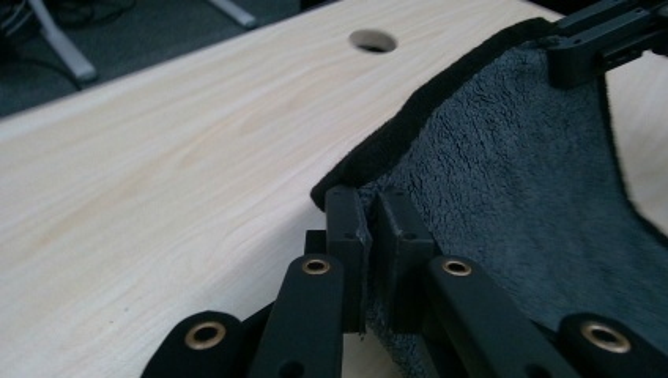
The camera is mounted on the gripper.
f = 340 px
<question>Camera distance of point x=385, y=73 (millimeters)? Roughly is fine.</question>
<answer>about 315 mm</answer>
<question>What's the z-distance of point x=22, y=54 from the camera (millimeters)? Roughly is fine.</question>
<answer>about 1446 mm</answer>
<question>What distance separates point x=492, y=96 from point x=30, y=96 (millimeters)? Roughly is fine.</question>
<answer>about 1697 mm</answer>
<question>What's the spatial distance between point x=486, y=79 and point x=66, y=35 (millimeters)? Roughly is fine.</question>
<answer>about 2019 mm</answer>
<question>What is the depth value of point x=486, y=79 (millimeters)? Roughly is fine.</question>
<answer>about 161 mm</answer>
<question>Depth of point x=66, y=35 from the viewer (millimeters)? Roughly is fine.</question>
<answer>about 1560 mm</answer>
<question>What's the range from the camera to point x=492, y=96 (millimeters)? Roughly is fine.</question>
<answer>about 164 mm</answer>
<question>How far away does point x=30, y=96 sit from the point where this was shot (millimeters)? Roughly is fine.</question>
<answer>about 1291 mm</answer>
